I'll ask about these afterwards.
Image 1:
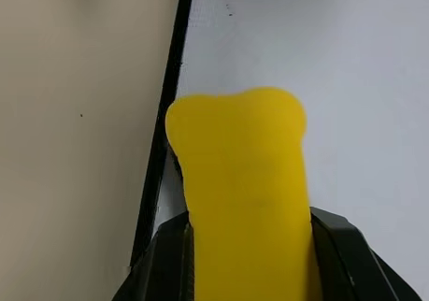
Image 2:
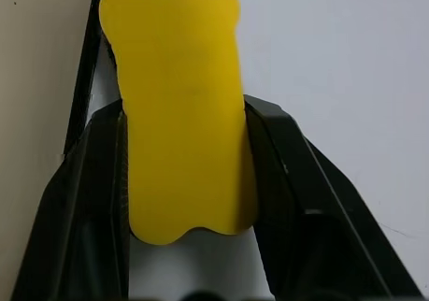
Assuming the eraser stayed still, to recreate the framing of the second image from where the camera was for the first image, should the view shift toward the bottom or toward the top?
Toward the bottom.
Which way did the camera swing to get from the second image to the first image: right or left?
Left.
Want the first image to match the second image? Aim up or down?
Down.
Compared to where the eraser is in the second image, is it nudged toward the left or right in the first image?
Right.
